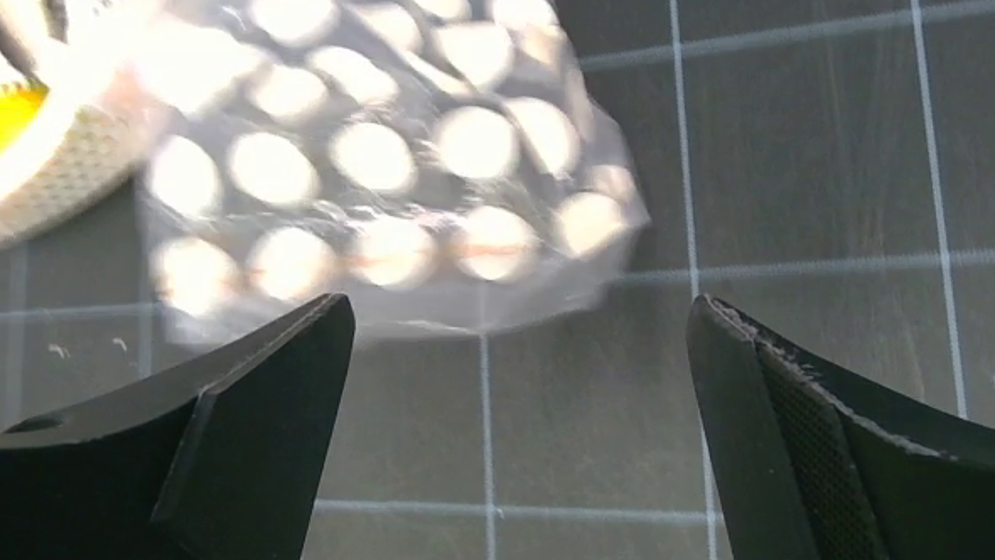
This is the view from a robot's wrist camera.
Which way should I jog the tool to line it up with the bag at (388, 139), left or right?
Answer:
Going by the photo, left.
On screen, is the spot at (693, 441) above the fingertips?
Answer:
No.
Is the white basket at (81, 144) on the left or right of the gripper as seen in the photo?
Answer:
Going by the photo, left.
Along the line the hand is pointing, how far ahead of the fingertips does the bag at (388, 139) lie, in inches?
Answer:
6 in.
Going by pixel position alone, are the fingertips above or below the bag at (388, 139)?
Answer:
In the picture, the fingertips are below the bag at (388, 139).
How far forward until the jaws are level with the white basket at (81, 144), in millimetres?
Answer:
169 mm along the approach axis.
